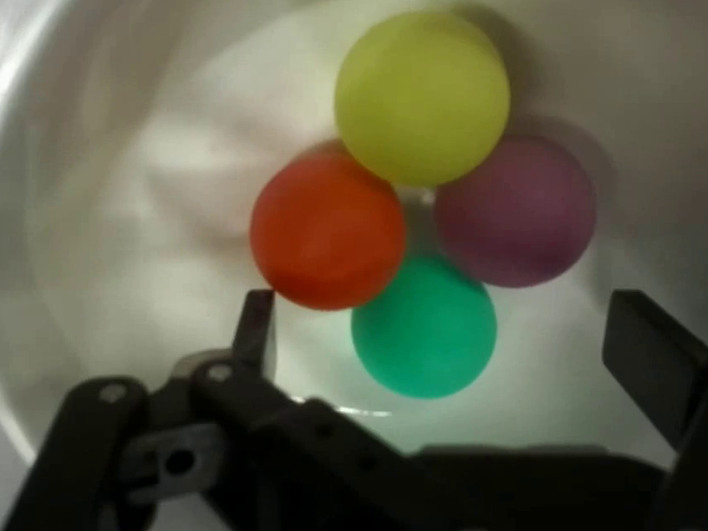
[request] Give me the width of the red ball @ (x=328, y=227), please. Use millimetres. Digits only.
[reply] 38
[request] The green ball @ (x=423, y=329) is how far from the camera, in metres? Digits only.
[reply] 0.16
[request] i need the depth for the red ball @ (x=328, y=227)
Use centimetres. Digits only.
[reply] 14
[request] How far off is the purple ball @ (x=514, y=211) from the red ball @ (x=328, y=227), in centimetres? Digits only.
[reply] 5
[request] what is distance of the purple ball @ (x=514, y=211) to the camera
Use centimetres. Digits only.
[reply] 15
